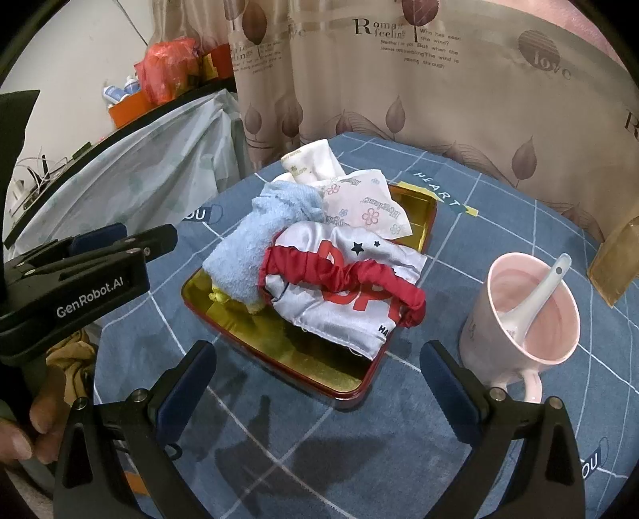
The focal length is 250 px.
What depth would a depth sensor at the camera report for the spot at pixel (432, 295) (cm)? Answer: Approx. 23.0 centimetres.
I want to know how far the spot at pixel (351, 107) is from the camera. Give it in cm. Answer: Approx. 49.8 centimetres.
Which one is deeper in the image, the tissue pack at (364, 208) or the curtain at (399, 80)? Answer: The curtain.
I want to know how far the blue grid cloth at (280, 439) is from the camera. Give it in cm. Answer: Approx. 15.7 centimetres.
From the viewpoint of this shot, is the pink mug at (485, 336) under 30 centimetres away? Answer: Yes.
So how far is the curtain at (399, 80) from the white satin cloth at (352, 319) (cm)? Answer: Approx. 49.2 centimetres.
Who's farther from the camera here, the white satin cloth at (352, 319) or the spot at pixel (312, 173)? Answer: The spot at pixel (312, 173).
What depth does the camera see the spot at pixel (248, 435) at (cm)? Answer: Approx. 16.0 centimetres.
